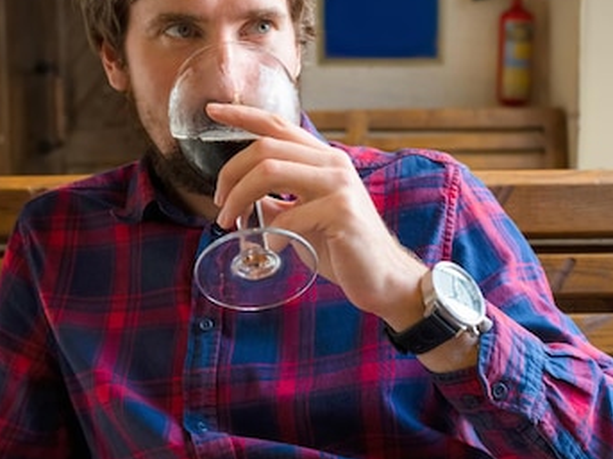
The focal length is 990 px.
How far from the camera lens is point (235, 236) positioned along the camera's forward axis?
82 cm

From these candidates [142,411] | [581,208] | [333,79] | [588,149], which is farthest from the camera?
[333,79]

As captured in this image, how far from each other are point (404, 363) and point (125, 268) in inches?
12.5

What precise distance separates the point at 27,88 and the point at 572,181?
107 inches

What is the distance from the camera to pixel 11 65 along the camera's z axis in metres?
3.44

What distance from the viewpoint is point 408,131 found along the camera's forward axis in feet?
9.87

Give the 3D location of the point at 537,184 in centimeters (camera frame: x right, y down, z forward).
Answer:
(28, -5, 120)

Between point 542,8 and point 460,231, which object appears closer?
point 460,231

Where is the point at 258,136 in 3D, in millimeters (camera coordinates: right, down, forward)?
(-39, -75, 799)

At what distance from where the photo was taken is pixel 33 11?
3501 mm

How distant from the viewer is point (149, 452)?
100 centimetres

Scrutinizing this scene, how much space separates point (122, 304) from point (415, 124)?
2.06 meters

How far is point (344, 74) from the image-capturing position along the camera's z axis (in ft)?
10.8

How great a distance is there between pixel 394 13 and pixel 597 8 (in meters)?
0.74

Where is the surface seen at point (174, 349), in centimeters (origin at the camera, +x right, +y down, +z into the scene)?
(-13, 12, 101)

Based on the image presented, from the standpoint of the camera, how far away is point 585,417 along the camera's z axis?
0.85 meters

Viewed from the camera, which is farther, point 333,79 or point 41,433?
point 333,79

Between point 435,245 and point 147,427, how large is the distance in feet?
1.11

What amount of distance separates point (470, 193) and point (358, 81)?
233 centimetres

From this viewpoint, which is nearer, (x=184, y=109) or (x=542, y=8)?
(x=184, y=109)

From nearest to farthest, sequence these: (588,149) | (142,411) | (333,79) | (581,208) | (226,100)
(226,100) → (142,411) → (581,208) → (588,149) → (333,79)

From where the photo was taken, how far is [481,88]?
3273 millimetres

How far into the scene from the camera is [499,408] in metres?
0.81
